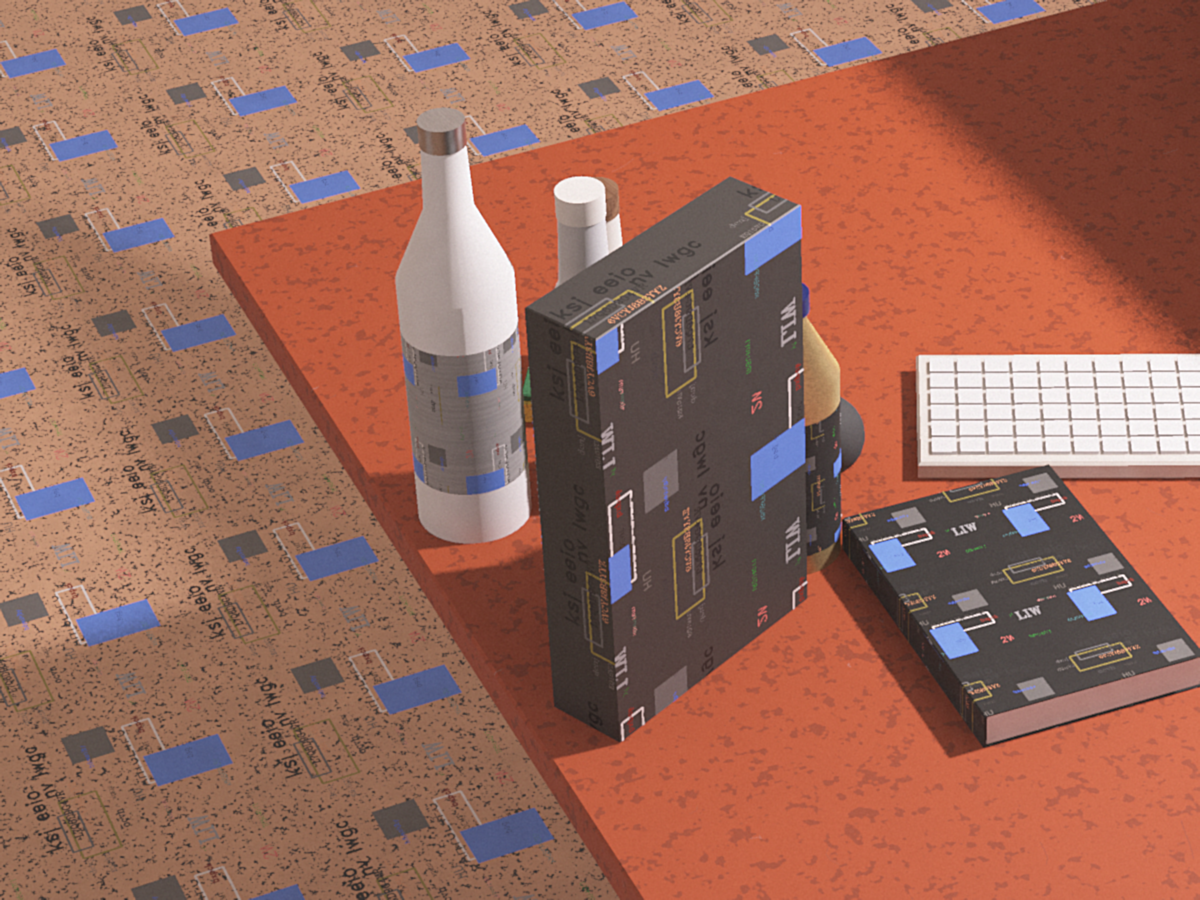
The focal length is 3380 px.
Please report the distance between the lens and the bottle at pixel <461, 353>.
2.15 m
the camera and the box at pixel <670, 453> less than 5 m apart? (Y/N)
Y
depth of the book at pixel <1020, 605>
2.12 m
